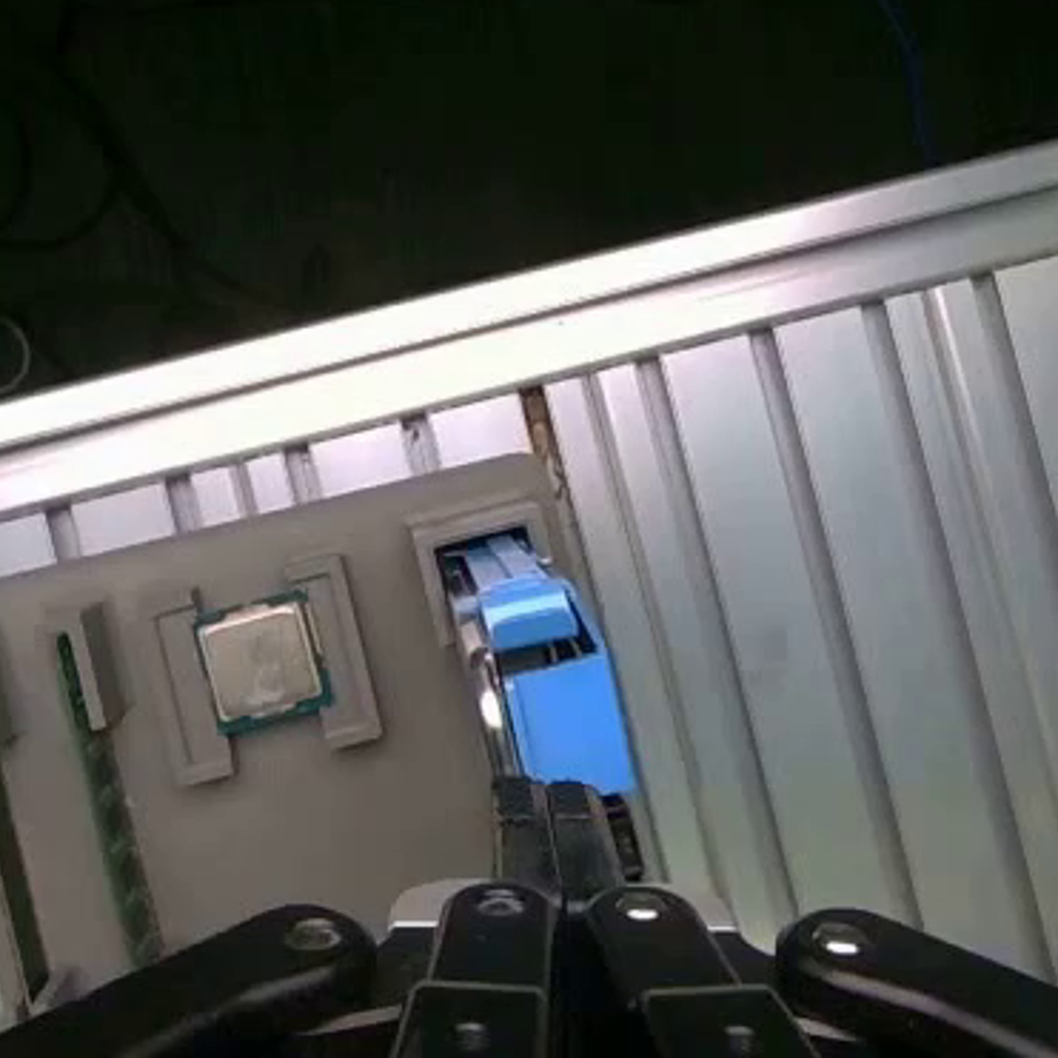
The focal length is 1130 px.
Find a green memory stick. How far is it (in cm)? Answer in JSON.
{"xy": [118, 834], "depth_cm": 34.3}
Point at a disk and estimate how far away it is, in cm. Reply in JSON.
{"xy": [540, 674], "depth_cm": 21.4}
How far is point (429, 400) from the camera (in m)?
0.374
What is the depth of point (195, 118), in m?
1.198
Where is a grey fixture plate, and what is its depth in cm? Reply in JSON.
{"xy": [300, 834], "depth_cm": 35.8}
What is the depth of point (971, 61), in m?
1.256
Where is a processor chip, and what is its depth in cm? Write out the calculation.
Position in the image: (260, 668)
Edge pixels: (249, 606), (273, 720)
Size in the image = sqrt((273 - 249)^2 + (720 - 606)^2) = 116 px
Real size: about 3.6 cm
Distance from the camera = focal length * real size / size in the image = 1130 * 3.6 / 116 = 35.1 cm
